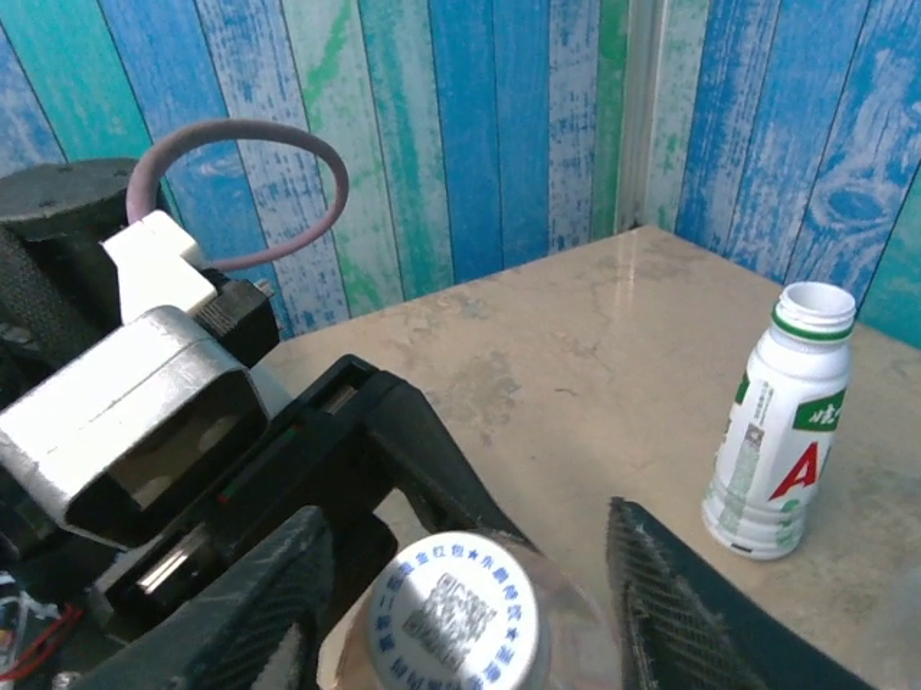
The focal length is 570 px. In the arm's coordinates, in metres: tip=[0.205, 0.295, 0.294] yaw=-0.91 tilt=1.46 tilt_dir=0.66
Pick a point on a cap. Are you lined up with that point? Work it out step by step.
Cap: at (454, 620)
Spot straight below the gripper: (470, 544)
Error right in the image: about -0.003 m
Error up in the image: about -0.012 m
Image right, in the arm's axes = (cos(yaw), sin(yaw)) = (cos(-0.91), sin(-0.91)) = (0.614, -0.790)
Image up, in the arm's axes = (-sin(yaw), cos(yaw)) = (0.790, 0.614)
Move = error right * image right + error up * image up = -0.003 * (0.614, -0.790) + (-0.012) * (0.790, 0.614) = (-0.011, -0.005) m
Goal = tip + move = (0.205, 0.295) + (-0.011, -0.005) = (0.194, 0.290) m
Distance to move = sqrt((-0.011)^2 + (-0.005)^2) = 0.012 m
Lined up (within 0.02 m)? 0.012 < 0.02, so yes
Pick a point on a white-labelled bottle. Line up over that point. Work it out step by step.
White-labelled bottle: at (777, 447)
Spot straight below the gripper: (470, 544)
Error right in the image: about 0.173 m
Error up in the image: about 0.182 m
Image right, in the arm's axes = (cos(yaw), sin(yaw)) = (cos(-0.91), sin(-0.91)) = (0.614, -0.790)
Image up, in the arm's axes = (-sin(yaw), cos(yaw)) = (0.790, 0.614)
Move = error right * image right + error up * image up = 0.173 * (0.614, -0.790) + 0.182 * (0.790, 0.614) = (0.250, -0.025) m
Goal = tip + move = (0.205, 0.295) + (0.250, -0.025) = (0.455, 0.270) m
Distance to move = sqrt(0.250^2 + (-0.025)^2) = 0.251 m
Lined up already (within 0.02 m)? 0.251 >= 0.02, so no
